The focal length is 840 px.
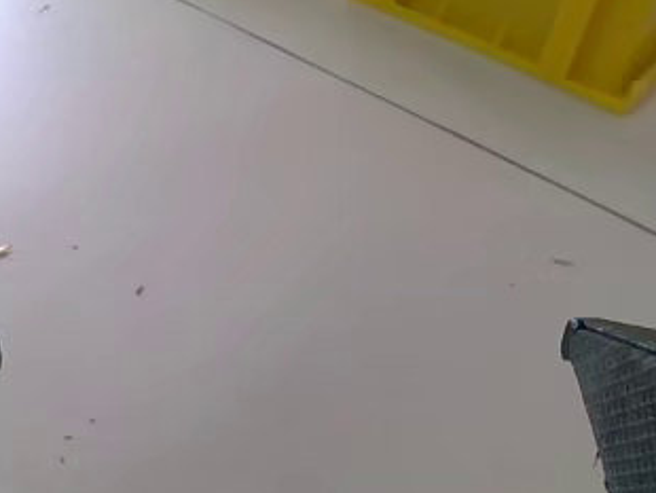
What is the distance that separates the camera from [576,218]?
0.288m

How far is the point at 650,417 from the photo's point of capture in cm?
8.9

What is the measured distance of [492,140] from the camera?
0.319 m

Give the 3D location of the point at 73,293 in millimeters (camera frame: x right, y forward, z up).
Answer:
(-68, 216, -12)

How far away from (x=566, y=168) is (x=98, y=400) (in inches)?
7.66

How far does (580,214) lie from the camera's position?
11.45 inches

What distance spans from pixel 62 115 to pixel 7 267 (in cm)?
8.1

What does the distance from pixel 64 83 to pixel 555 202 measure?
176 mm

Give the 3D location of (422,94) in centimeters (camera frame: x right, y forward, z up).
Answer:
(3.5, 33.8, 5.8)

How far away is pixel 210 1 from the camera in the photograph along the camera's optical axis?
37.0cm

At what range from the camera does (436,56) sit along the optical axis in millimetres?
365

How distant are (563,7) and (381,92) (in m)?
0.073

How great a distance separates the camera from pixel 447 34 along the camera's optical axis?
0.368 m

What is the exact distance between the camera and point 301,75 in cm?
33.6

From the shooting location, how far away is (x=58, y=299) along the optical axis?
0.699 ft

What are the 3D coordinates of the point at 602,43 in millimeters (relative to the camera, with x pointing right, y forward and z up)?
(100, 333, 74)

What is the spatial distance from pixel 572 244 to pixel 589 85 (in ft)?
0.312
